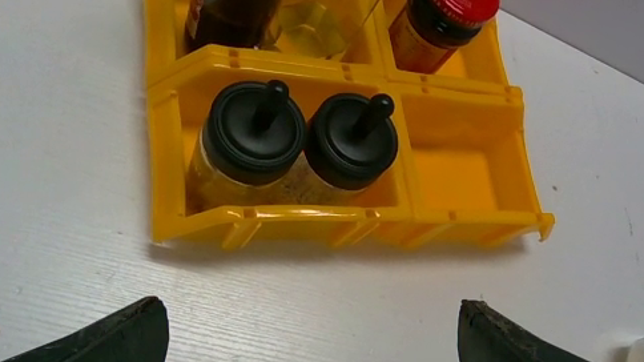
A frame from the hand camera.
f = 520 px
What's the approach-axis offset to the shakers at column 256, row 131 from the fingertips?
174 millimeters.
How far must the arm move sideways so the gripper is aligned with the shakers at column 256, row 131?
Left 40 millimeters.
